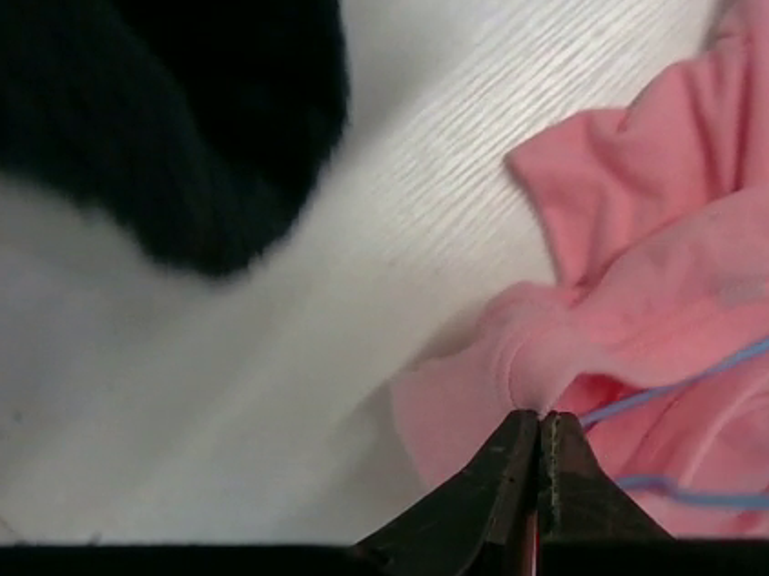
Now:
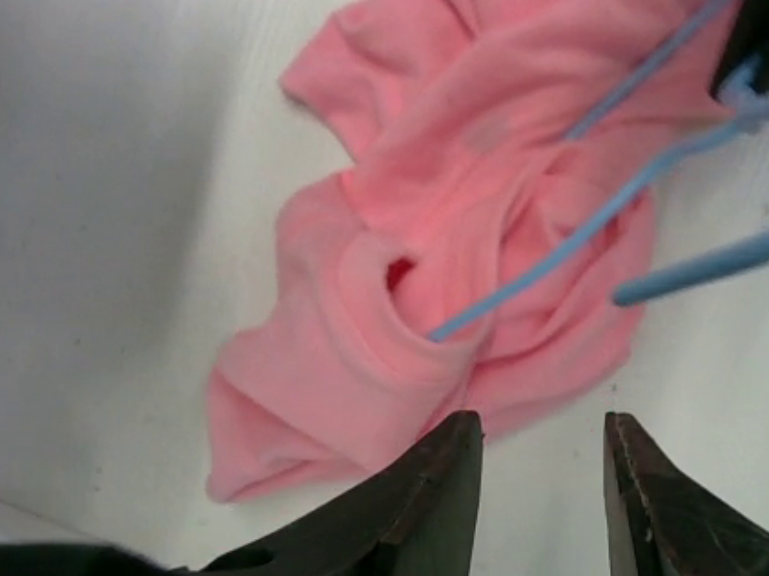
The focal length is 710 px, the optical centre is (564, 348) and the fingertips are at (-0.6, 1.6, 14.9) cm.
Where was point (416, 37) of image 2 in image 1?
[675, 168]
